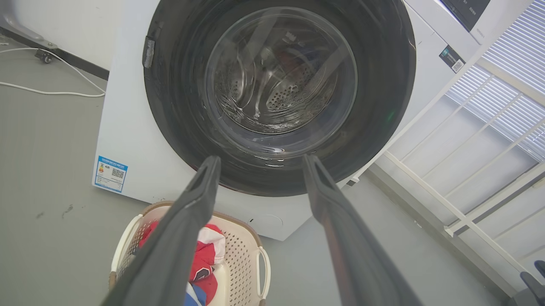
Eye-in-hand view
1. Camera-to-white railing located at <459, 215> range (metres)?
Approx. 1.587 meters.
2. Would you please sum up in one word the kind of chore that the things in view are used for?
Laundry
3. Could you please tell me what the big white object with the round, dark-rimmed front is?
It is a front-loading washing machine.
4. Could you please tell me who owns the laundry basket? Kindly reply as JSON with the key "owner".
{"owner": "cannot tell from the photo"}
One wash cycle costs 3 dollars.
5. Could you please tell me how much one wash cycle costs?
One wash cycle costs 3 dollars.
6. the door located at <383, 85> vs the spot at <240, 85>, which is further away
The spot at <240, 85>.
